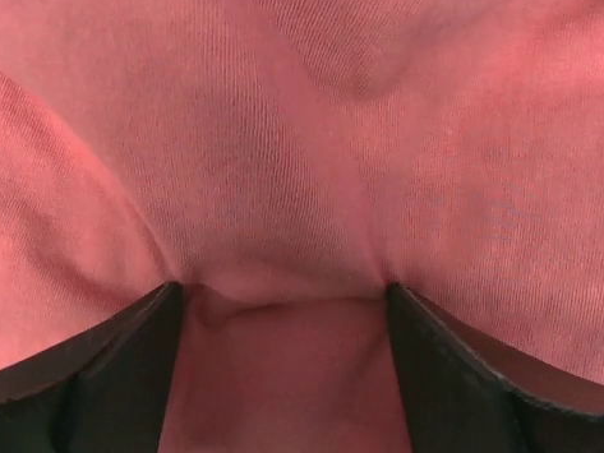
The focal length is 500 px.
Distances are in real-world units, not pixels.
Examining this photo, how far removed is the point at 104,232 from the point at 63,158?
23mm

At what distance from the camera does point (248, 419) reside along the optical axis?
0.145m

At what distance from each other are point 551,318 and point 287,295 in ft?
0.233

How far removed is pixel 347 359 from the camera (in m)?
0.143

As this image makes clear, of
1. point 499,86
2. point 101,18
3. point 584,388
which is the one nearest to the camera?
point 584,388

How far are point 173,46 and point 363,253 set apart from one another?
68mm

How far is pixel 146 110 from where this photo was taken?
119 millimetres

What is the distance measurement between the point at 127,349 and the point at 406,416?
73 mm

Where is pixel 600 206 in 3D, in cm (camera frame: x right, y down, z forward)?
(7.8, -0.5, 13.2)

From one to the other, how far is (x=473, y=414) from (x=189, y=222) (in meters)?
0.079

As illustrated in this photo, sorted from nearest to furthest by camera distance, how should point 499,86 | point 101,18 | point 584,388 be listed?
point 584,388 < point 101,18 < point 499,86

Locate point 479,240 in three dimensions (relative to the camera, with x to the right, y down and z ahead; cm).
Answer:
(4.7, 0.4, 13.5)

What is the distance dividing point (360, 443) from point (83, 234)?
0.100 metres

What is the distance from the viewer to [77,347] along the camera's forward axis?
9.3 centimetres

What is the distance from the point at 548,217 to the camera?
133 mm

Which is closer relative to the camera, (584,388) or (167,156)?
(584,388)

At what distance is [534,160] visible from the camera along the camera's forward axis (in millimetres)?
132

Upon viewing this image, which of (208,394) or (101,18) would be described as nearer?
(101,18)

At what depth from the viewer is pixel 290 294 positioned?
139mm

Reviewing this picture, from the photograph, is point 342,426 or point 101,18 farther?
point 342,426

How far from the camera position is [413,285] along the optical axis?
0.457 ft

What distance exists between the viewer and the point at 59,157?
0.138 m

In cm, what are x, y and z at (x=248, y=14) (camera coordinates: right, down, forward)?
(-1.2, -4.6, 11.0)
